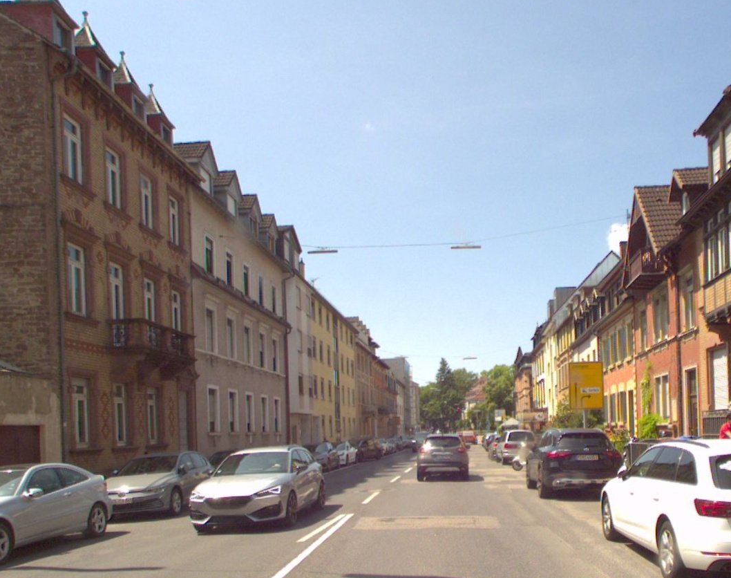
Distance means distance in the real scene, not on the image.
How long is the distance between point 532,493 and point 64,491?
35.1 feet

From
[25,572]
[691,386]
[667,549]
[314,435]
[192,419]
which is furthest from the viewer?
[314,435]

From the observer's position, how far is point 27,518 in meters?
10.1

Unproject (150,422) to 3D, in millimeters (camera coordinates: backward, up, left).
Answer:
(-23790, -4649, 7409)

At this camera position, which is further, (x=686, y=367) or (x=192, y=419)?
(x=192, y=419)

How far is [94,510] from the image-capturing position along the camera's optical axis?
1181cm

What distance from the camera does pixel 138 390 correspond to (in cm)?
2252

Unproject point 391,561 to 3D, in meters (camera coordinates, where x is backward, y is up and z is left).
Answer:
(-7.84, -3.30, -0.32)

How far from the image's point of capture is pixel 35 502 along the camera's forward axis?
34.0 feet

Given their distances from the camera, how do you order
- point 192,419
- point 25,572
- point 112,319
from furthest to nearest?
point 192,419, point 112,319, point 25,572

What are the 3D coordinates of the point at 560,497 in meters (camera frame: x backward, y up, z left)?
(-14.96, -4.82, -4.66)

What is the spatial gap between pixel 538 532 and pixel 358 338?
61.9m

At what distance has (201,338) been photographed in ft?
92.8

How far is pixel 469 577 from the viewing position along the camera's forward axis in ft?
22.0

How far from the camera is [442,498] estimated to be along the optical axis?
15.5 m

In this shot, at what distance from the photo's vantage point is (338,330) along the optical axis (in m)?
58.8

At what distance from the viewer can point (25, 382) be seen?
17032 mm

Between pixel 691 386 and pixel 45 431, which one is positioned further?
pixel 691 386

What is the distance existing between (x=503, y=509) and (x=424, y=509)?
5.47 ft

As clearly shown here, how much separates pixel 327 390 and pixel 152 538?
40565 millimetres

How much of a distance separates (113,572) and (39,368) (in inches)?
433

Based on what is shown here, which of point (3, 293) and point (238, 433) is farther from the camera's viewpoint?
point (238, 433)

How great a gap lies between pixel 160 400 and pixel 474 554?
1817 cm
